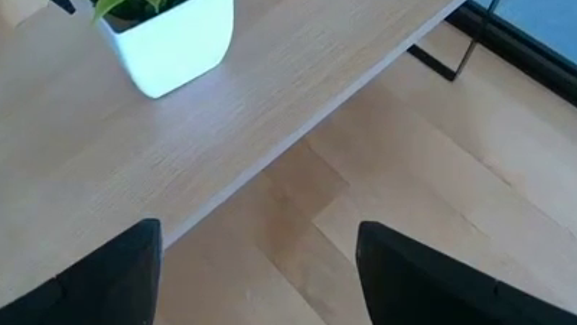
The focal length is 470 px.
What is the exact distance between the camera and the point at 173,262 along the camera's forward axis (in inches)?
14.89

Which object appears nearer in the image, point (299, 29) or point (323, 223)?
point (299, 29)

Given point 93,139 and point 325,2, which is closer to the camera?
point 93,139

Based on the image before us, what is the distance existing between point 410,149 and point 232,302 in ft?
0.655

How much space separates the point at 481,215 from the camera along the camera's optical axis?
1.307 feet

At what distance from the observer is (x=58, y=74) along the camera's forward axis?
11.28 inches

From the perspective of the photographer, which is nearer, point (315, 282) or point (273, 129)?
point (273, 129)

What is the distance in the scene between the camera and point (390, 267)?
9.4 centimetres

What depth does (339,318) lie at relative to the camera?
0.362 m

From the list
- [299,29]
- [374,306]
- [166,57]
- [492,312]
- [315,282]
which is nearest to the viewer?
[492,312]

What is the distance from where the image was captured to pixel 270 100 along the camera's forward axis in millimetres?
277

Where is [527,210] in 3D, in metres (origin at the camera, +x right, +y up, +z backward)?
(0.187, -0.038, -0.401)

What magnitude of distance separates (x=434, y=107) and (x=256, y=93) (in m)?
0.222

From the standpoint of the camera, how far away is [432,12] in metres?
0.304

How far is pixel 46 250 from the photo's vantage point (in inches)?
9.28

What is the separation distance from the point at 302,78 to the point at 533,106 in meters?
0.258

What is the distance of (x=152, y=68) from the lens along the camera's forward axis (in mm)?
257

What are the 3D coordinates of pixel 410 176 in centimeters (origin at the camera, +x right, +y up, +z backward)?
(10.1, -1.2, -41.3)

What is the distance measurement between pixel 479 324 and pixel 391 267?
2.5cm

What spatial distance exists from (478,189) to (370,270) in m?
0.335

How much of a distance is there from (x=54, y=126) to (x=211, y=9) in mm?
121

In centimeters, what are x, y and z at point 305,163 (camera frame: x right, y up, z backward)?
(1.3, -0.1, -41.9)

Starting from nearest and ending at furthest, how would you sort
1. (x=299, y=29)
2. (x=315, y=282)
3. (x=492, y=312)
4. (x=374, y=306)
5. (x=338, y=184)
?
(x=492, y=312)
(x=374, y=306)
(x=299, y=29)
(x=315, y=282)
(x=338, y=184)
